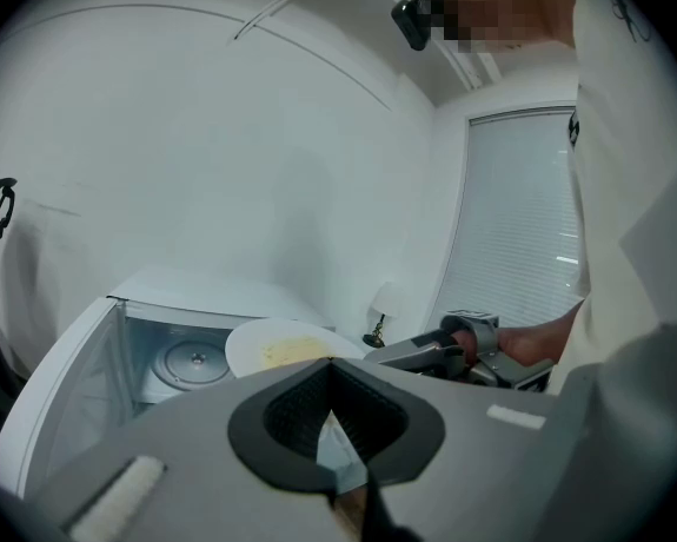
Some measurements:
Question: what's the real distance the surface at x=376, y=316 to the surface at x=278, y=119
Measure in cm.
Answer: 114.1

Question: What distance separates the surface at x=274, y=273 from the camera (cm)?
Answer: 70.9

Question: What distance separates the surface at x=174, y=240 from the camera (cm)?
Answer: 48.2

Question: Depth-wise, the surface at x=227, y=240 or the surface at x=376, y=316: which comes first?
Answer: surface at x=227, y=240

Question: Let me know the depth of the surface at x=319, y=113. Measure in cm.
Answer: 65.4

